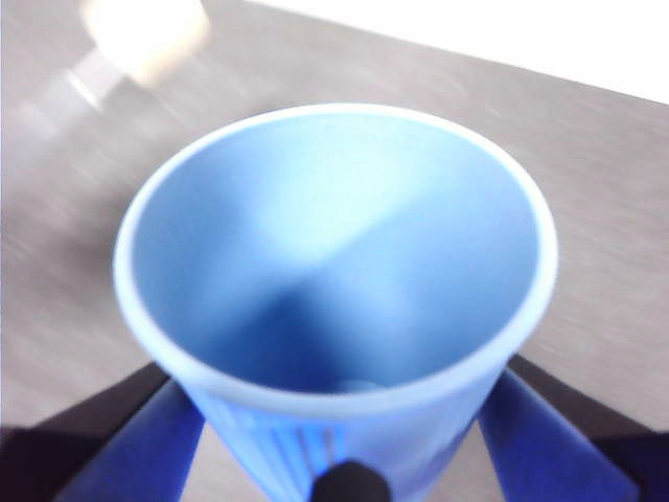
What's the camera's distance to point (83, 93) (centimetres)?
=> Looks like 55.4cm.
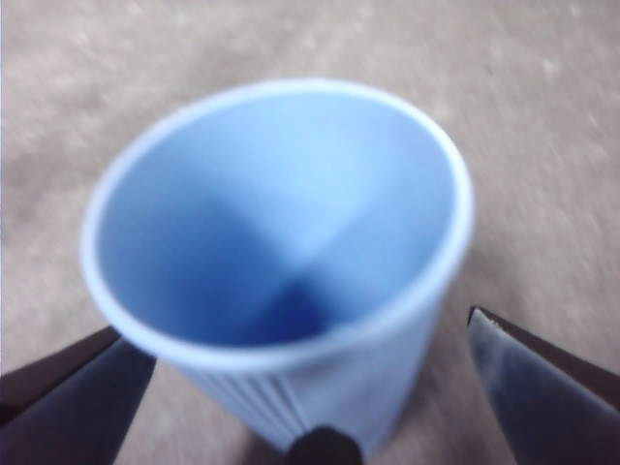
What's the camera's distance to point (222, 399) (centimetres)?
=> Looks like 9.7cm.
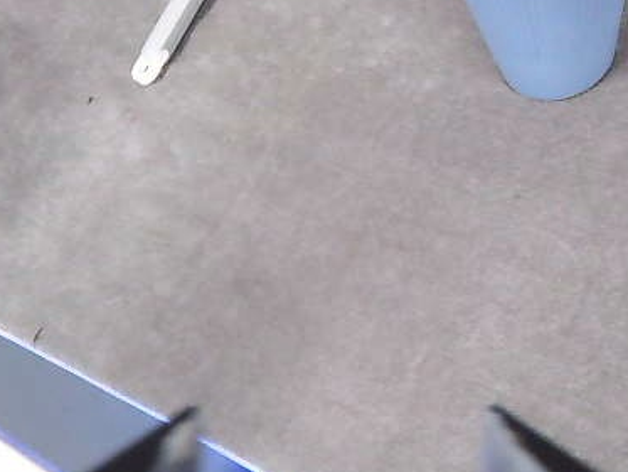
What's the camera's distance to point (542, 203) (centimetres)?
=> Looks like 35.9cm.
